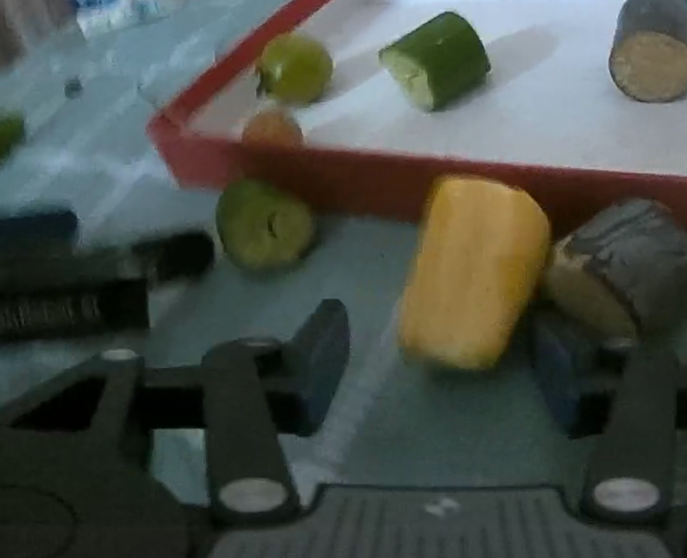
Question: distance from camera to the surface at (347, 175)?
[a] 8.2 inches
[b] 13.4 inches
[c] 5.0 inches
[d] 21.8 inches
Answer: [a] 8.2 inches

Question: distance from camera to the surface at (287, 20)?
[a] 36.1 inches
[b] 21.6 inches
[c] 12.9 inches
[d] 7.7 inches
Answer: [c] 12.9 inches

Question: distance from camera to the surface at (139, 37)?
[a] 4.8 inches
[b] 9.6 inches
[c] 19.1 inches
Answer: [c] 19.1 inches

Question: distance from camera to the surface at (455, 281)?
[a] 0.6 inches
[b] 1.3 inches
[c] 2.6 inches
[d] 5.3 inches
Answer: [d] 5.3 inches

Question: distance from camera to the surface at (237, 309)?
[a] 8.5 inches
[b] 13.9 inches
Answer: [a] 8.5 inches

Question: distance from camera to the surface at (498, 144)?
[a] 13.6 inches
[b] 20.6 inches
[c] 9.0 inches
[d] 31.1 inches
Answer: [c] 9.0 inches

